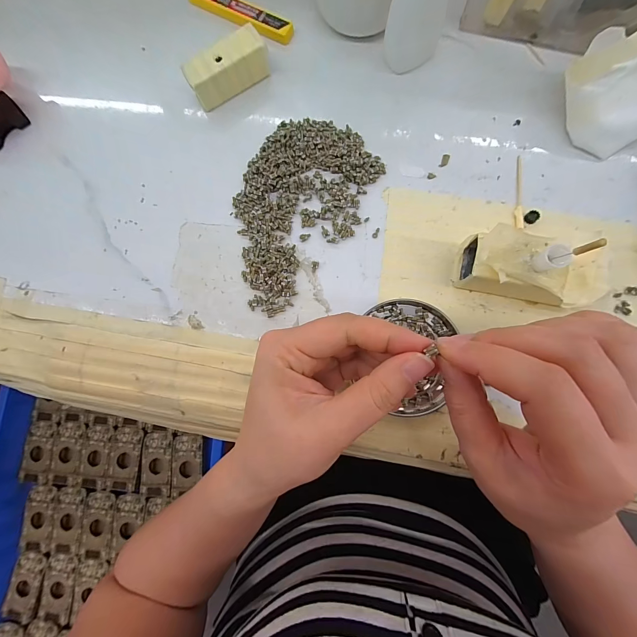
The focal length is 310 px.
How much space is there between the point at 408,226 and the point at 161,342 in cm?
20.9

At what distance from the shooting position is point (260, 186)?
24.1cm

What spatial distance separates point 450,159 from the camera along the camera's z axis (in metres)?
0.24

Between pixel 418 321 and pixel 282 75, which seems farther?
pixel 282 75

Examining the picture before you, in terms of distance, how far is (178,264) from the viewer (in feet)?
0.81

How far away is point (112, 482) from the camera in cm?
49.1

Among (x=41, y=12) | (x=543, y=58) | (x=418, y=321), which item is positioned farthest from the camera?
(x=41, y=12)

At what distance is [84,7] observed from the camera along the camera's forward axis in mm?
329

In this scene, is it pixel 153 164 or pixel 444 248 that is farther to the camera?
pixel 153 164

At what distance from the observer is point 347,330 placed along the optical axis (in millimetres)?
149

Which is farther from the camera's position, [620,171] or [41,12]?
[41,12]

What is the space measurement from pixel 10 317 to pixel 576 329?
0.38m

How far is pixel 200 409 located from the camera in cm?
22.5

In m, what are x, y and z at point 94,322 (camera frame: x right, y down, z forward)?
(-0.177, 0.003, 0.242)

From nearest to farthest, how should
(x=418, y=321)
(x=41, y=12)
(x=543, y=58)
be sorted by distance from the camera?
1. (x=418, y=321)
2. (x=543, y=58)
3. (x=41, y=12)

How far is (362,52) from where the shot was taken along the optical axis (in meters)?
0.26

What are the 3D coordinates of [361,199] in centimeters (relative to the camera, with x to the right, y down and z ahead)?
(3.4, -9.3, 23.9)

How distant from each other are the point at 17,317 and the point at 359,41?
14.32 inches

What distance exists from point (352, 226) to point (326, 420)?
153 mm

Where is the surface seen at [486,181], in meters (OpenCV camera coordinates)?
(0.130, -0.105, 0.235)

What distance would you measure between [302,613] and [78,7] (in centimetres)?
58.8

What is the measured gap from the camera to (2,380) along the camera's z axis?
0.817ft

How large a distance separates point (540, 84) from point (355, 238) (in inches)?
7.58
